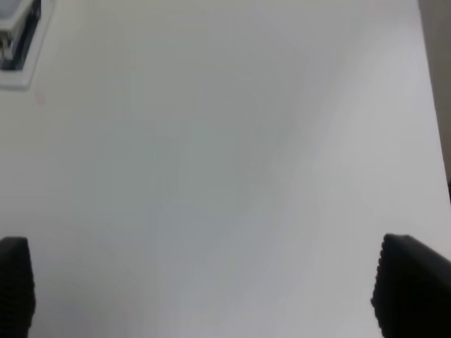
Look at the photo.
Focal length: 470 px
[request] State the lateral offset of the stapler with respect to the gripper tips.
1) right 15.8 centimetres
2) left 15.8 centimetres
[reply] 2
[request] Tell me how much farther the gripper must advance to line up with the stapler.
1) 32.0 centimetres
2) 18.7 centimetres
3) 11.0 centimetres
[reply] 1
